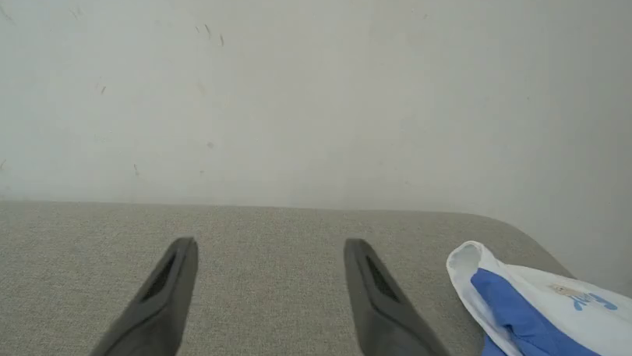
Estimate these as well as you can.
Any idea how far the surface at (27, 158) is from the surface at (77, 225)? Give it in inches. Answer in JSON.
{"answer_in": 10.5}
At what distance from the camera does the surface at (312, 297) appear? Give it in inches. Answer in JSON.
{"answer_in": 12.9}
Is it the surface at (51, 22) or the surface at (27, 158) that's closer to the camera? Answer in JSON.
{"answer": "surface at (51, 22)"}
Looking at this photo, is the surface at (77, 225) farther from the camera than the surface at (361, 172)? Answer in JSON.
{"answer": false}
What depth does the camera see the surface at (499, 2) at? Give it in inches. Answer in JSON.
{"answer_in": 20.7}
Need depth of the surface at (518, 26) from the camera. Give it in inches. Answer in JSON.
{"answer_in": 21.3}
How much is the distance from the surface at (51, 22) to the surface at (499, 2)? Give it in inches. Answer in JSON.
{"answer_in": 23.2}
